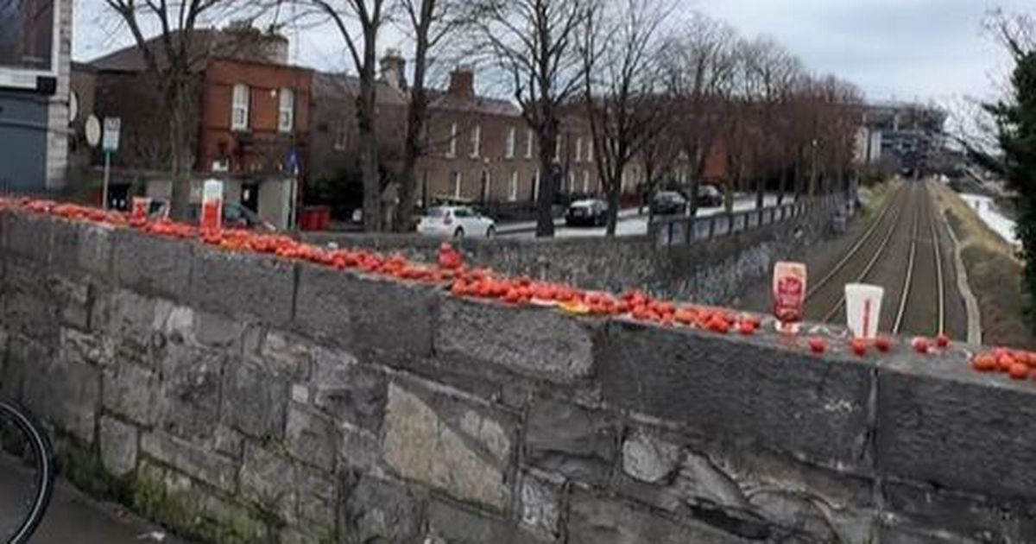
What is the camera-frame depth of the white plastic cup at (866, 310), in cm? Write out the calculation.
Edges: (864, 283), (864, 339)
True span across the view ≈ 15.2 cm
Apparent span = 339 - 283 = 56 px
Focal length ≈ 1270 px
Distance from the camera = focal length × true span / apparent span = 1270 × 15.2 / 56 = 344.7 cm
